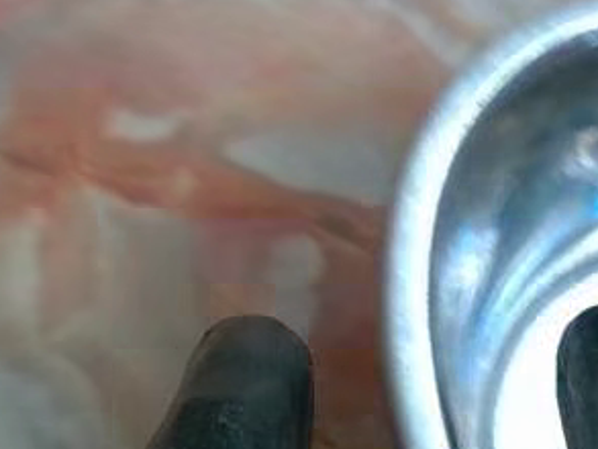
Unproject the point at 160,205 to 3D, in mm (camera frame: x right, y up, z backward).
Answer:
(-26, 3, -159)

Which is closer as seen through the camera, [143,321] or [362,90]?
[143,321]

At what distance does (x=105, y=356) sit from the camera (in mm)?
139

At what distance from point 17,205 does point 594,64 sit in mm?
105

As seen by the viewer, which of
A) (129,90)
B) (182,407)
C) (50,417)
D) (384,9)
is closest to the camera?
(182,407)

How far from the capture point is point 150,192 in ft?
0.526

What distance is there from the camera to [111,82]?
0.573ft

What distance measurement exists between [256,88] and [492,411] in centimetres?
8.4

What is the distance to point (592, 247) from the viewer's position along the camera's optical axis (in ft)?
0.527

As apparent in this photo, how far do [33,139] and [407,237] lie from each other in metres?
0.081

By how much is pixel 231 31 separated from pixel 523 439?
0.108 metres

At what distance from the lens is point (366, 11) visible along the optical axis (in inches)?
8.01

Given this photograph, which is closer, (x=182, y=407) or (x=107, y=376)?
(x=182, y=407)

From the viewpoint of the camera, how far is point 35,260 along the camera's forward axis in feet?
0.484

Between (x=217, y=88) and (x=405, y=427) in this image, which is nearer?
(x=405, y=427)

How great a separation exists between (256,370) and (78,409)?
0.060 metres

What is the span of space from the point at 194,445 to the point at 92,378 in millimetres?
72

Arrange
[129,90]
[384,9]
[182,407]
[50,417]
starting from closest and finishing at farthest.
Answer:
[182,407], [50,417], [129,90], [384,9]

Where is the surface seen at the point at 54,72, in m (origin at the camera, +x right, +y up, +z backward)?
(-0.048, 0.029, -0.174)

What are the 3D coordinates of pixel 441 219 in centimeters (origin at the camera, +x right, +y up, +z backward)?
(2.1, 0.1, -12.4)

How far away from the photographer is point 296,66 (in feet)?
0.616

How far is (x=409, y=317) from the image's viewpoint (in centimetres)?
10.6

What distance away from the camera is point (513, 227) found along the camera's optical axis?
149 millimetres
